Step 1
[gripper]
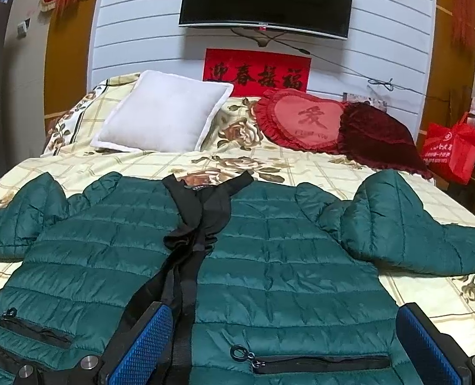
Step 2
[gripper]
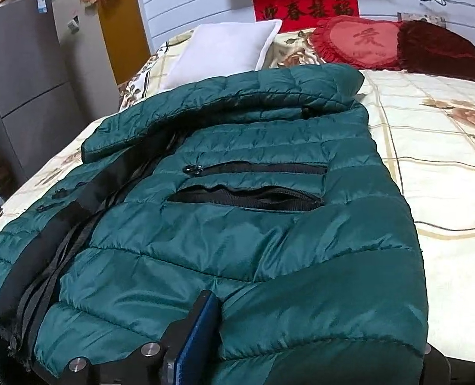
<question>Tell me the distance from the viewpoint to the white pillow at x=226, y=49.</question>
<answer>919 mm.</answer>
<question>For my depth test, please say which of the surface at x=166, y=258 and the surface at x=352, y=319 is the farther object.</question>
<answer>The surface at x=166, y=258.</answer>
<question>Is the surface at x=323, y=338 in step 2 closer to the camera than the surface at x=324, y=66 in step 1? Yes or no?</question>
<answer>Yes.</answer>
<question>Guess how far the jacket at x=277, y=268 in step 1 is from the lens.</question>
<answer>275 mm.</answer>
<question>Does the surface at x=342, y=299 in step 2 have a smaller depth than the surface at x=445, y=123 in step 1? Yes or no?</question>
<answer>Yes.</answer>
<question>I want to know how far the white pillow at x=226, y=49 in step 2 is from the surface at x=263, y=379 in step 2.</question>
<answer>1049 mm.</answer>
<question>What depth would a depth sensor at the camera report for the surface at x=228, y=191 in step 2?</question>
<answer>170 mm.</answer>
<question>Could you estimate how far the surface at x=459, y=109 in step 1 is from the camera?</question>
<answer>1015 mm.</answer>
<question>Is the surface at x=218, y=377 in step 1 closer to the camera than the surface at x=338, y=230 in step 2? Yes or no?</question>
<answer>No.</answer>
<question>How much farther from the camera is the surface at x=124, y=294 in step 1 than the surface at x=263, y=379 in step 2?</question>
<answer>158 mm.</answer>
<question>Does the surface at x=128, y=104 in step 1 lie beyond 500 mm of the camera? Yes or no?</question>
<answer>Yes.</answer>
